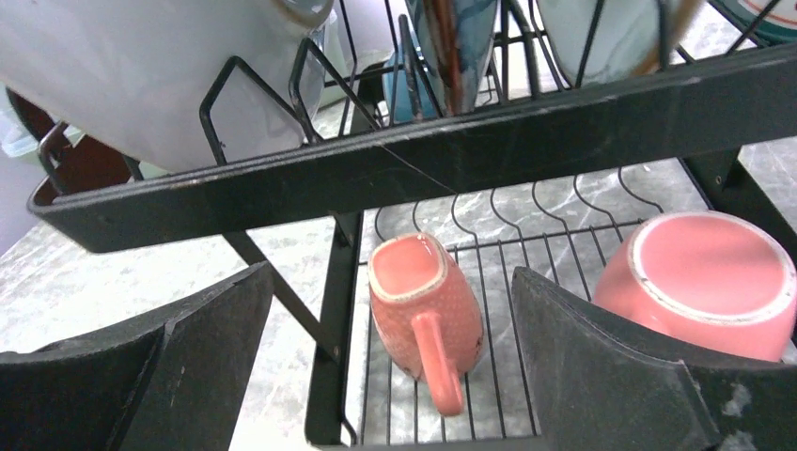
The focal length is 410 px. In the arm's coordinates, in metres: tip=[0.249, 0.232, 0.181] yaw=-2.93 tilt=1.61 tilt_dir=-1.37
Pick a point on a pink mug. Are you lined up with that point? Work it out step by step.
Pink mug: pixel (698, 279)
Spot straight below the gripper: (470, 420)
Gap right in the picture ≈ 0.116 m
Gap up in the picture ≈ 0.008 m
Picture right, in the arm's axes = (cos(yaw), sin(yaw)) = (cos(-2.93), sin(-2.93)) = (-0.978, -0.210)
Picture up, in the arm's axes = (-sin(yaw), cos(yaw)) = (0.210, -0.978)
Move = gap right · picture right + gap up · picture up = 0.116 · (-0.978, -0.210) + 0.008 · (0.210, -0.978) = (-0.112, -0.032) m
Target = tip + move = (0.249, 0.232) + (-0.112, -0.032) = (0.137, 0.200) m
Distance to move = √((-0.112)² + (-0.032)²) = 0.116 m
Lined up (within 0.02 m)? 0.116 ≥ 0.02, so no
